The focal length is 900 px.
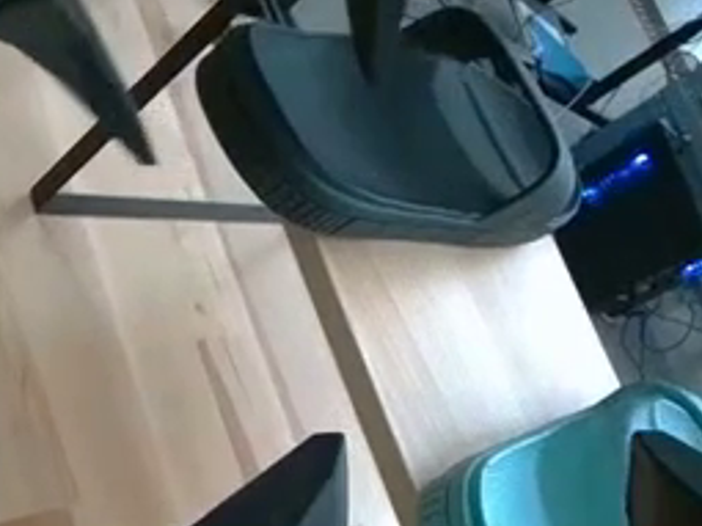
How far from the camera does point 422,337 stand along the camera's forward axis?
343mm

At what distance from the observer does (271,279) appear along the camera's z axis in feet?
1.747

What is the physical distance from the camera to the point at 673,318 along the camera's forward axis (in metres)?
3.121

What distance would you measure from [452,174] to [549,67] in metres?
3.138

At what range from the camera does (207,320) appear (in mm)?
480

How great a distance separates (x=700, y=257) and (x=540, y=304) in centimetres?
249.8

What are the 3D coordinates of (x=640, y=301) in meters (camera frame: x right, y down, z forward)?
(0.973, 0.131, 2.942)

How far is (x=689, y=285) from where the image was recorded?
9.666ft

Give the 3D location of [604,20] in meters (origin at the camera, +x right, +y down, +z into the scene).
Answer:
(1.188, -1.125, 4.168)

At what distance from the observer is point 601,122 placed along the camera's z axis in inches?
144.84

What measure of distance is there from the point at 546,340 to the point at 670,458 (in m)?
0.332

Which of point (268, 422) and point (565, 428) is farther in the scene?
point (268, 422)

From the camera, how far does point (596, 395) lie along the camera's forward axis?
1.416 feet

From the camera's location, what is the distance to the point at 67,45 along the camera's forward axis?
8.95 inches

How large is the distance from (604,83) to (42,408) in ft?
11.053

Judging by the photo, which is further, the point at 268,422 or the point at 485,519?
the point at 268,422

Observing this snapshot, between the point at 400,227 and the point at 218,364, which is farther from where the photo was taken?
the point at 218,364

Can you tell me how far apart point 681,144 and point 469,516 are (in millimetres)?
2849

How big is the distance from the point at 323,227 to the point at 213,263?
0.657 ft

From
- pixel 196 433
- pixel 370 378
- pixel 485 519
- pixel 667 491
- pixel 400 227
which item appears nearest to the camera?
pixel 667 491

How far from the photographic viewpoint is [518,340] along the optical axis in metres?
0.401

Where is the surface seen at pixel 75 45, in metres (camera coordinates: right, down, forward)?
(-0.067, -0.053, 0.228)

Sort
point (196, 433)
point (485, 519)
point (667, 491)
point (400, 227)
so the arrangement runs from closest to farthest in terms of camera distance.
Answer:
point (667, 491), point (485, 519), point (400, 227), point (196, 433)
